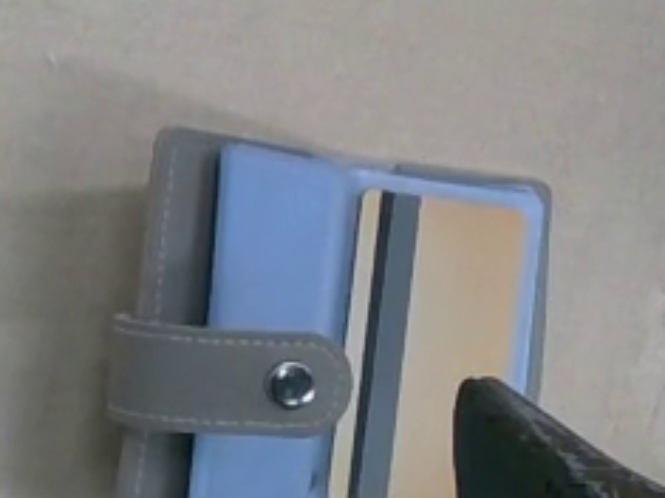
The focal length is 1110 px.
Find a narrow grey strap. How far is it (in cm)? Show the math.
Pixel: (176, 377)
Opposite edges: (113, 370), (349, 394)
Apparent size = √((349 - 113)² + (394 - 370)²) = 237 px
Real size ≈ 4.8 cm
Distance = focal length · real size / apparent size = 1110 · 4.8 / 237 = 22.5 cm
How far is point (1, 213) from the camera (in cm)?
26.0
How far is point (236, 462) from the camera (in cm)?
24.8
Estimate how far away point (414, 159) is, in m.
0.315
